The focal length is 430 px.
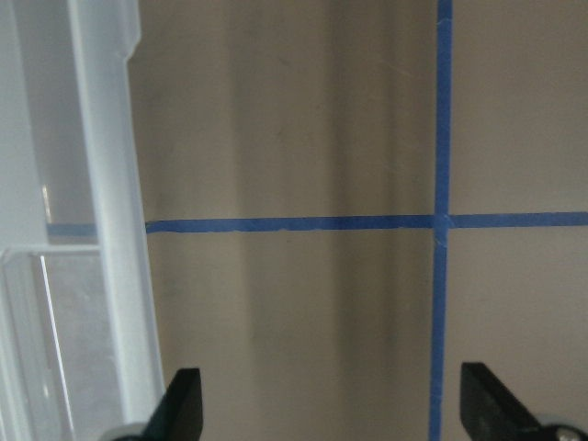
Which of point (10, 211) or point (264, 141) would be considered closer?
point (264, 141)

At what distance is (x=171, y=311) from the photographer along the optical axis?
33.6 centimetres

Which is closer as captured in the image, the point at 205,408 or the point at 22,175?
the point at 22,175

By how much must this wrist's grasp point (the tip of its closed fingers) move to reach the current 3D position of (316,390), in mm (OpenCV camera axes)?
(5, 78, 182)

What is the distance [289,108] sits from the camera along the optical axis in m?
0.30

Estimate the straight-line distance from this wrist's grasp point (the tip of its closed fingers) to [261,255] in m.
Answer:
0.17

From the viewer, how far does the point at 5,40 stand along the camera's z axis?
0.30 meters

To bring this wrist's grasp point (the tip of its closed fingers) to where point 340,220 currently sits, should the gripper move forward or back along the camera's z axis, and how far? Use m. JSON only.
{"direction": "forward", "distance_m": 0.154}

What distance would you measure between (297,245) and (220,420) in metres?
0.16

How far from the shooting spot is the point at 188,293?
0.33 metres

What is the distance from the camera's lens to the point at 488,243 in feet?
1.02

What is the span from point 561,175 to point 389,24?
0.16 metres

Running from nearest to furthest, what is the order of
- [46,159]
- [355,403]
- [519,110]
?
1. [519,110]
2. [46,159]
3. [355,403]

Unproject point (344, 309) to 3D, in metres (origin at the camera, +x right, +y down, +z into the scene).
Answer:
(0.037, 0.068, 0.327)

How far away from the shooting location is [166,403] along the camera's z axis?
12.0 centimetres

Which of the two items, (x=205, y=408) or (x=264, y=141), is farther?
(x=205, y=408)

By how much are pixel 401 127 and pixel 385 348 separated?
0.17m

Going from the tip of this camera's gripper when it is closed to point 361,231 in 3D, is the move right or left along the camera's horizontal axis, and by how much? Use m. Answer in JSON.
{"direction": "right", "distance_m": 0.037}

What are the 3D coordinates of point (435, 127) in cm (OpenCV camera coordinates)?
(9.7, -6.5, 29.7)

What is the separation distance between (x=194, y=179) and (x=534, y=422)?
10.20 inches

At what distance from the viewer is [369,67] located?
0.29 m

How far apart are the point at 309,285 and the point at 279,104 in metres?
0.14

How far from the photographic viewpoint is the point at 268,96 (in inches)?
11.81

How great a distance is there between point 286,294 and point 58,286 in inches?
7.11

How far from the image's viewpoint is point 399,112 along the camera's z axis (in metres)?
0.30

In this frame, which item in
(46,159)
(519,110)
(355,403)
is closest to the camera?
(519,110)

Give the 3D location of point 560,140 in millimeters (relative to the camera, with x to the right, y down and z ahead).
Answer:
(183, -56, 294)
